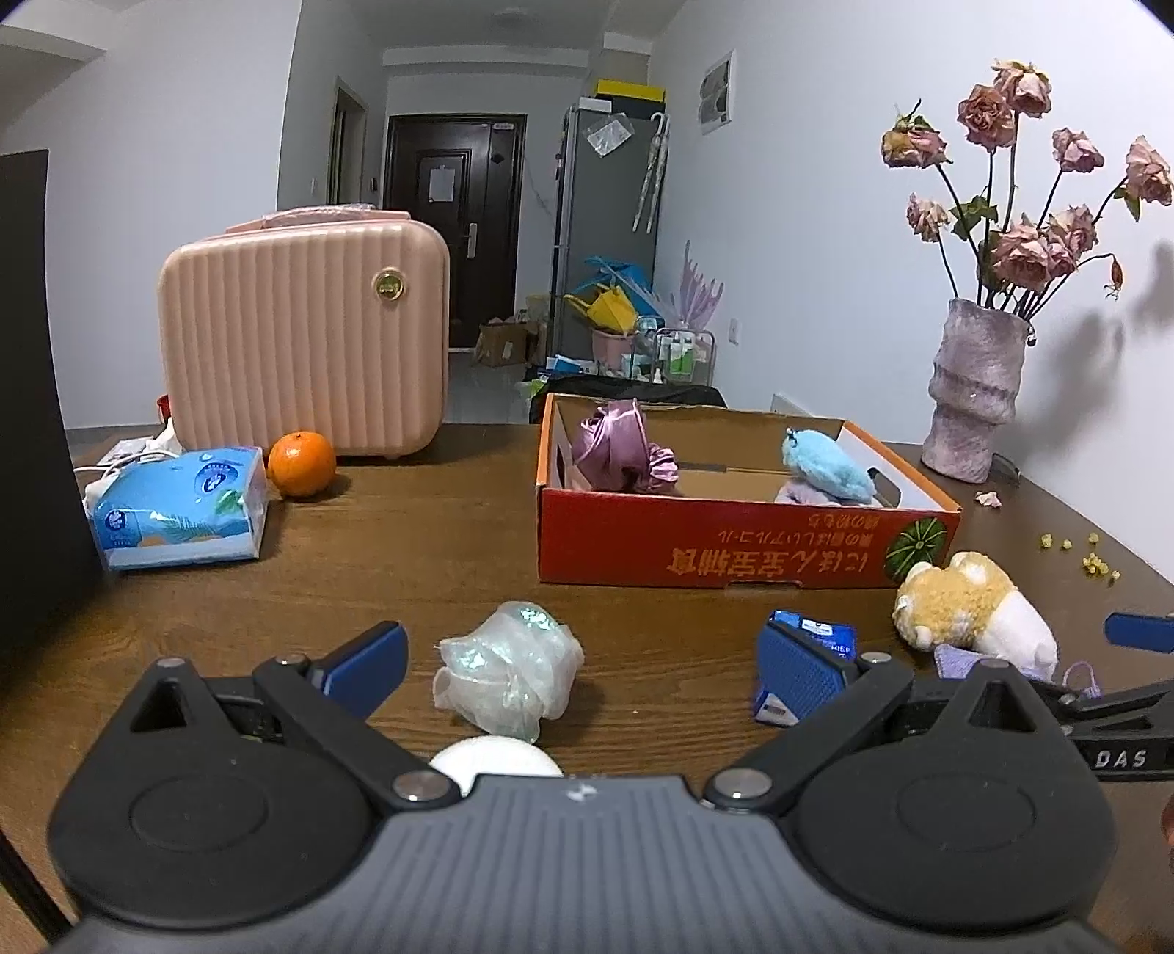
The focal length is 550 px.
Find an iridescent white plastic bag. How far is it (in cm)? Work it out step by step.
Position in the image: (507, 677)
Edges: (440, 642), (569, 689)
Size in pixels = √((569 - 440)² + (689 - 642)²) = 137 px
Real size ≈ 6.1 cm
Depth = focal length · real size / size in pixels = 550 · 6.1 / 137 = 24.5 cm
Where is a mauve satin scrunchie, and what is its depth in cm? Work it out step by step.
Position in the image: (613, 452)
Edges: (589, 481), (647, 439)
Size in pixels = √((647 - 589)² + (481 - 439)²) = 72 px
Real size ≈ 5.3 cm
Depth = focal length · real size / size in pixels = 550 · 5.3 / 72 = 40.5 cm
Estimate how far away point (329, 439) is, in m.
0.500
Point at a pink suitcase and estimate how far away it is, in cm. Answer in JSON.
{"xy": [303, 319], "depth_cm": 44.5}
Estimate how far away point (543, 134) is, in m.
3.981
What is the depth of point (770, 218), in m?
1.592
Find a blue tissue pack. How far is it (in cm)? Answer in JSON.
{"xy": [193, 508], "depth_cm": 32.2}
